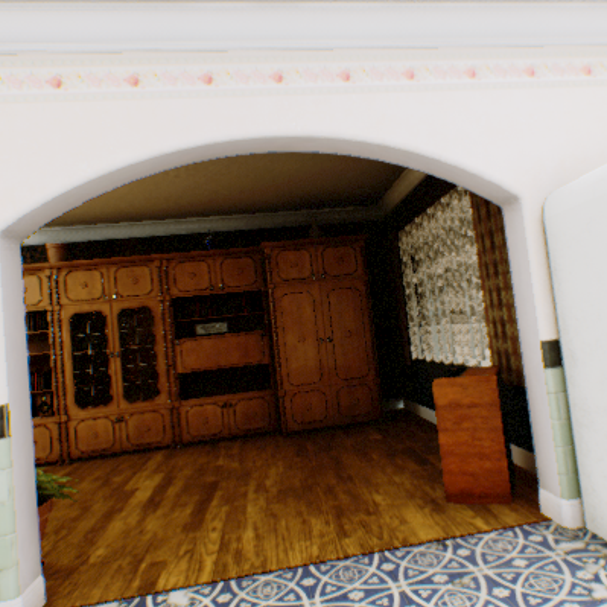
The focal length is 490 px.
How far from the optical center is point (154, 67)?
2.81 meters

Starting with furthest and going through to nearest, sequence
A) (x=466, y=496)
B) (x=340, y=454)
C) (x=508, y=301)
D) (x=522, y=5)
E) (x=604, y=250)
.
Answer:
(x=340, y=454) > (x=508, y=301) > (x=466, y=496) > (x=522, y=5) > (x=604, y=250)

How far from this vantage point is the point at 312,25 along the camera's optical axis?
2.83 m

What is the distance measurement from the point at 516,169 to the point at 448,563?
234 centimetres

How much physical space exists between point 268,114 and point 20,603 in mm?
2889

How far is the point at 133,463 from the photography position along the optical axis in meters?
6.05

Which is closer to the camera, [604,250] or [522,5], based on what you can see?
[604,250]

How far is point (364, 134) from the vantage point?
2.88 meters

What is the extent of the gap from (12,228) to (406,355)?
512 centimetres

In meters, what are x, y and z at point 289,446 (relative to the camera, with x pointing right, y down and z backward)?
(-0.14, 1.70, -5.88)

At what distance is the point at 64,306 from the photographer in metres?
6.63

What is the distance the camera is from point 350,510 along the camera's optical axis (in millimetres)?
3572

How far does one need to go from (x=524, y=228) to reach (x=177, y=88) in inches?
88.0

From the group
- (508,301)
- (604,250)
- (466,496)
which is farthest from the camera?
(508,301)

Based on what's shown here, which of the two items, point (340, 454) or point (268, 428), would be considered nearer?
point (340, 454)

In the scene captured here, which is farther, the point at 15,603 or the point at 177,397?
the point at 177,397

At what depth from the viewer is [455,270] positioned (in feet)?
17.7

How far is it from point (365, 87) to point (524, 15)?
112 centimetres

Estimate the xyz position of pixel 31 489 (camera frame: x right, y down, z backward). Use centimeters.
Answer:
(-147, 101, -281)

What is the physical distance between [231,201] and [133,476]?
3.59 metres

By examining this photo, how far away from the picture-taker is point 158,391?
698 cm

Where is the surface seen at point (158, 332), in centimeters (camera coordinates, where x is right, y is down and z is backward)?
(-190, 38, -670)

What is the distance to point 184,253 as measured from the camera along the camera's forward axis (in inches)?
265
